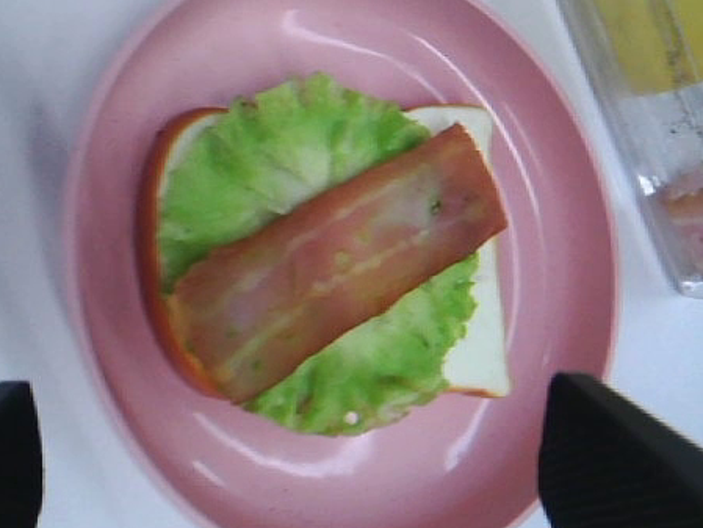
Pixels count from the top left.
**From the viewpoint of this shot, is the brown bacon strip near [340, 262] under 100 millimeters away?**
nope

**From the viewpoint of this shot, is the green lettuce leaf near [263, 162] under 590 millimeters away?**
yep

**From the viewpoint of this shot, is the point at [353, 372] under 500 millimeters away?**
yep

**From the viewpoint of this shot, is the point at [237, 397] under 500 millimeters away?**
yep

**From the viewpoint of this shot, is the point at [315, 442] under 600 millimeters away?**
yep

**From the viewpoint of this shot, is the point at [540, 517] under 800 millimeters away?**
yep

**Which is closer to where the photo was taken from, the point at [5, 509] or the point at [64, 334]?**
The nearer one is the point at [5, 509].

